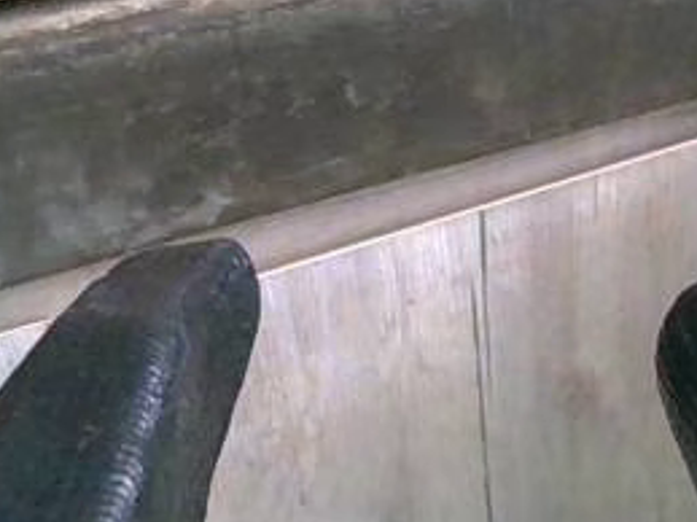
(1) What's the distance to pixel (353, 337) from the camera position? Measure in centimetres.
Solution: 39.4 cm.
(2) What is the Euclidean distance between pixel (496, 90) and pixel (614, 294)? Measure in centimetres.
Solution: 10.9 cm.
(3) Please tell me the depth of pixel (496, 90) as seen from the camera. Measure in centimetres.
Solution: 37.2 cm.
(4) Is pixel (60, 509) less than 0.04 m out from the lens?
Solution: Nope.
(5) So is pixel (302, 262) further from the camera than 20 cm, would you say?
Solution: Yep.
